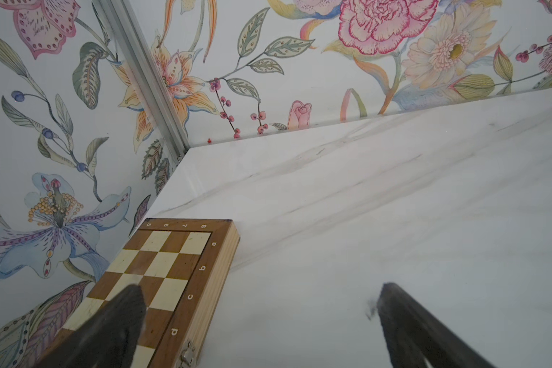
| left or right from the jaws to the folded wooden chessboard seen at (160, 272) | Left. |
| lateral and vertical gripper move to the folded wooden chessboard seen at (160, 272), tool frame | Left: 10.2 cm, down: 11.3 cm. |
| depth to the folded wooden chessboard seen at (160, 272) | 24.1 cm. |
